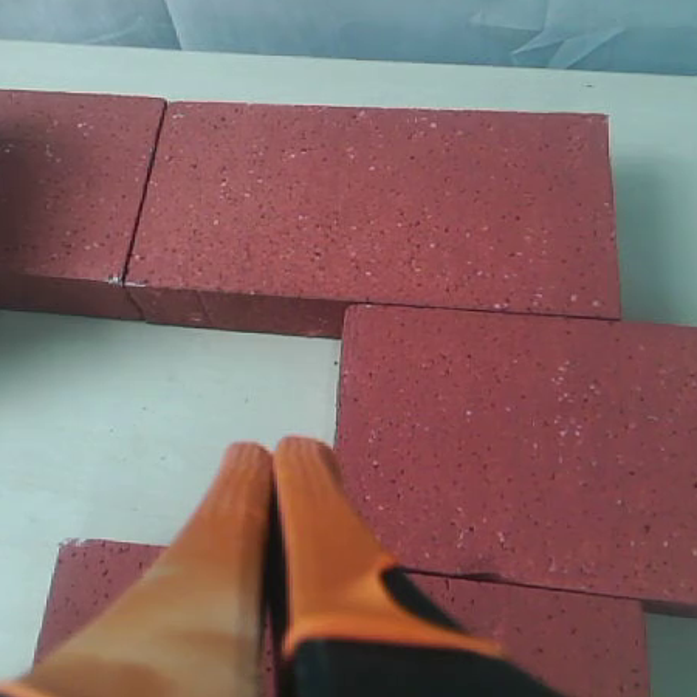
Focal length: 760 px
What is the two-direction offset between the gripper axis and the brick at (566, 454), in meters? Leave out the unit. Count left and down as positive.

-0.123, 0.103

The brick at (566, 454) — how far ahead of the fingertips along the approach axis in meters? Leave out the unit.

0.176

